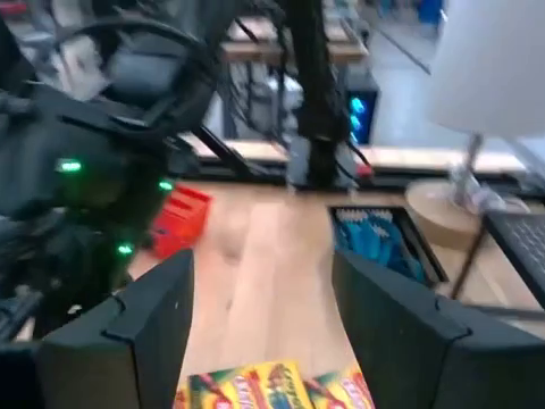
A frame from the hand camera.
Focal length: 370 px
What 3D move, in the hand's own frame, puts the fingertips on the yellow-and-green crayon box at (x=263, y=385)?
1.7 centimetres right / 22.3 centimetres down / 16.3 centimetres forward
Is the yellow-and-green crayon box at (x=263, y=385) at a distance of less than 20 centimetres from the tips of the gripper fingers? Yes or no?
no
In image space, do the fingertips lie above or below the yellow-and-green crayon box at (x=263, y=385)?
above
